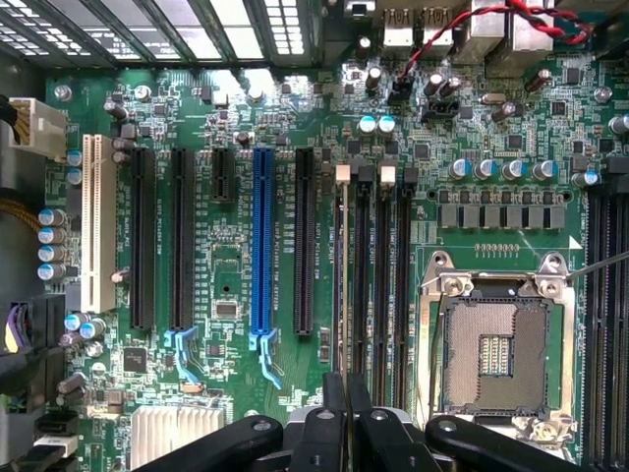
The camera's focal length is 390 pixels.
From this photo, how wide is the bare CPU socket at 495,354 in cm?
The true width of the bare CPU socket at 495,354 is 5.0 cm.
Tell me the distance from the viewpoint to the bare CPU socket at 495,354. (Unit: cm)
Along the camera's viewing axis, the bare CPU socket at 495,354 is 19.1 cm out.
